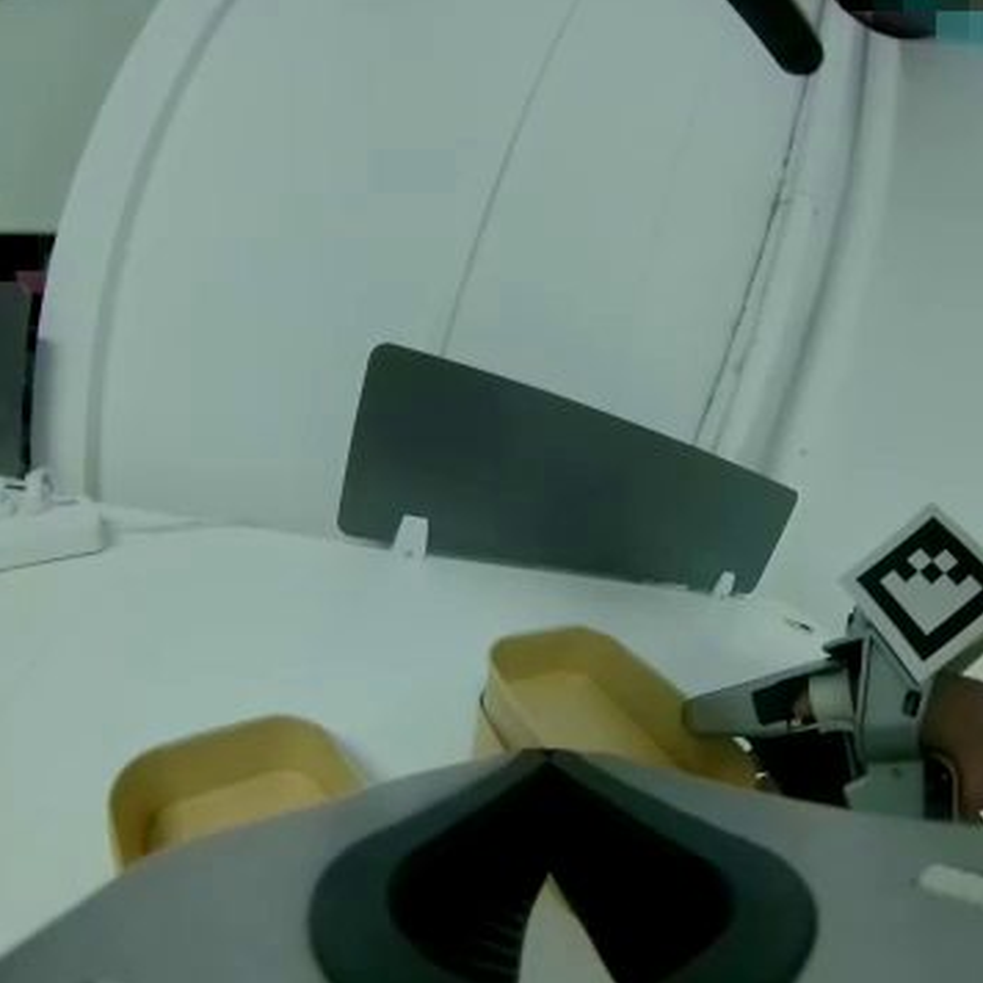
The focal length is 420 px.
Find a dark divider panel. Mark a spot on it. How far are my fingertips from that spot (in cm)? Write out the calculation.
Where the fingertips would meet: at (571, 737), depth ≈ 11.0 cm
Dark divider panel: at (561, 476), depth ≈ 56.3 cm
Forward = object depth − fingertip depth = 56.3 − 11.0 = 45.3 cm
Right of the fingertips ≈ 1.8 cm
Down from the fingertips ≈ -14.9 cm
Distance = √(forward² + right² + down²) = √(45.3² + 1.8² + (-14.9)²) = 47.7 cm
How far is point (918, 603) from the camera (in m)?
0.15
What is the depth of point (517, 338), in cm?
58.2
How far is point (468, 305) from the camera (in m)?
0.54
